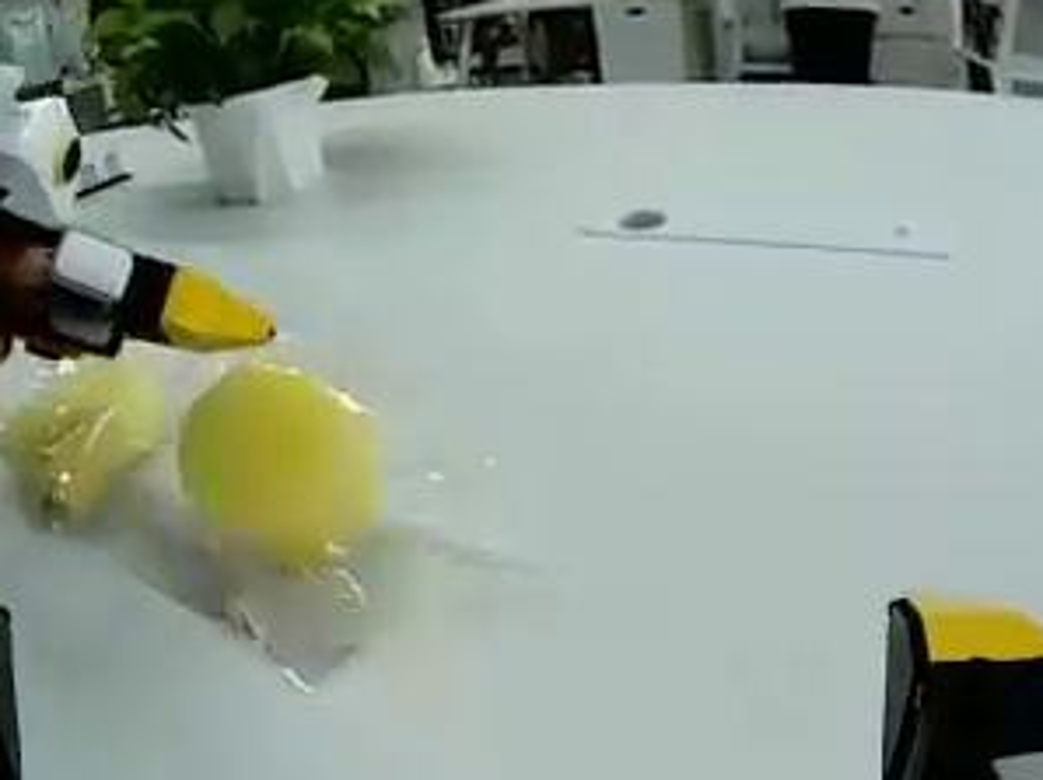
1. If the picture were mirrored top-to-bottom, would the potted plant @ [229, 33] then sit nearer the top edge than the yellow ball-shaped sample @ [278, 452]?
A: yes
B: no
B
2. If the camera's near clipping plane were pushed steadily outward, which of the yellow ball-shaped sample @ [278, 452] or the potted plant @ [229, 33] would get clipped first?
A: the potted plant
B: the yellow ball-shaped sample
B
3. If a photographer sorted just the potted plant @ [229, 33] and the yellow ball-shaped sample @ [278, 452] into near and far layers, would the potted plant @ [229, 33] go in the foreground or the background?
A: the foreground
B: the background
B
